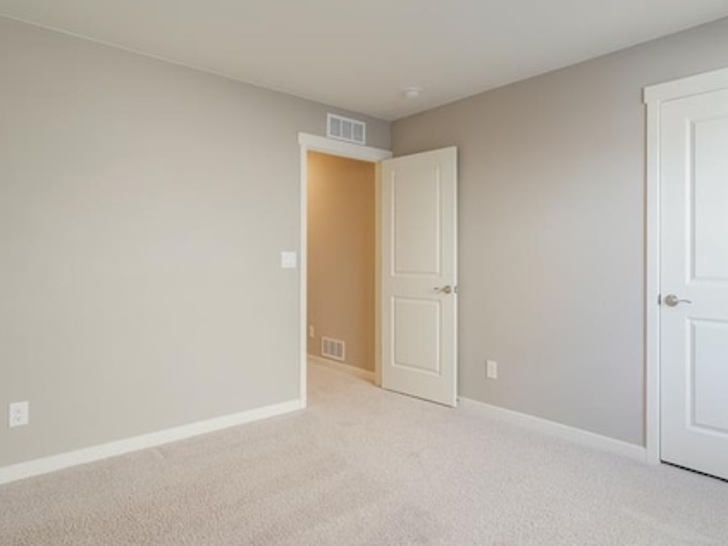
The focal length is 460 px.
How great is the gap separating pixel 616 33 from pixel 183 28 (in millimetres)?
2470

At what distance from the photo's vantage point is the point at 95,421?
2.92 metres

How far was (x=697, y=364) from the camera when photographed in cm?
244

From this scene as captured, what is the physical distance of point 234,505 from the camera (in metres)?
2.33

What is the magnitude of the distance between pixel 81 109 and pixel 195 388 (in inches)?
73.8

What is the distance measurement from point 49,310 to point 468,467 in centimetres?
253

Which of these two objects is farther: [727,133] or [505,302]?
[505,302]

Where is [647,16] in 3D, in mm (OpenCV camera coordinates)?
(1522, -1372, 2262)

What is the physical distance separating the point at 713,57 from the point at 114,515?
381 cm

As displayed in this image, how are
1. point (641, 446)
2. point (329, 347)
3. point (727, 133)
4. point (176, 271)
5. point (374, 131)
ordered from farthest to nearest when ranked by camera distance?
1. point (329, 347)
2. point (374, 131)
3. point (176, 271)
4. point (641, 446)
5. point (727, 133)

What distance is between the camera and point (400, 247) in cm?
413

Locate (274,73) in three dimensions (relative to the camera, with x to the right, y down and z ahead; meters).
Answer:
(-0.61, -1.40, 3.22)

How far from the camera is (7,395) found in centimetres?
265

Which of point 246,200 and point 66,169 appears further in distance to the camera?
point 246,200

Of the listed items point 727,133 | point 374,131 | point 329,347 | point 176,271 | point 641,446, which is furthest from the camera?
point 329,347

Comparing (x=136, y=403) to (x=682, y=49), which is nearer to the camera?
(x=682, y=49)

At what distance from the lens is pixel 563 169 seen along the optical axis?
2.98 metres

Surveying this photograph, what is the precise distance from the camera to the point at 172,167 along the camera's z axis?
123 inches

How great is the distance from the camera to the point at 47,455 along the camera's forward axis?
109 inches

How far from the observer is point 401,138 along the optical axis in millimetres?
4216

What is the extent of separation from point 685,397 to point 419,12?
8.50 feet

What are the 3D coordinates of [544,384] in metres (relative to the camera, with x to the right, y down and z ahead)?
(1.28, 0.78, 3.14)

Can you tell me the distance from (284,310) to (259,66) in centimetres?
179
